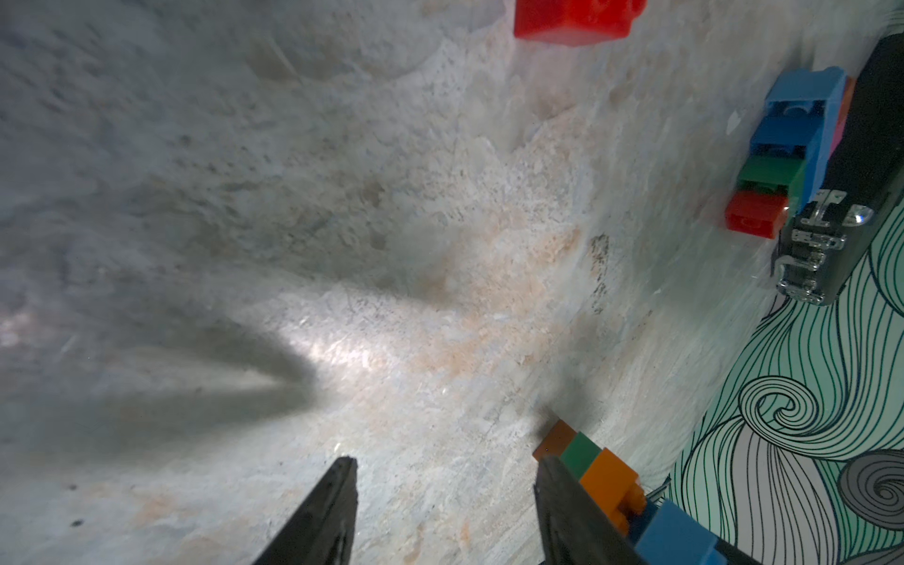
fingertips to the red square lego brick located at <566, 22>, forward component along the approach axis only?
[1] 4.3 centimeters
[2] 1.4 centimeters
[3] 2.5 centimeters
1
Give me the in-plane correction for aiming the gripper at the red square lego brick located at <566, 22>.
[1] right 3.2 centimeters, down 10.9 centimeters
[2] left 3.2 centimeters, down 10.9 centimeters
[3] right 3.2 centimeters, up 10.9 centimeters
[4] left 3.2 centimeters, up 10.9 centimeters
3
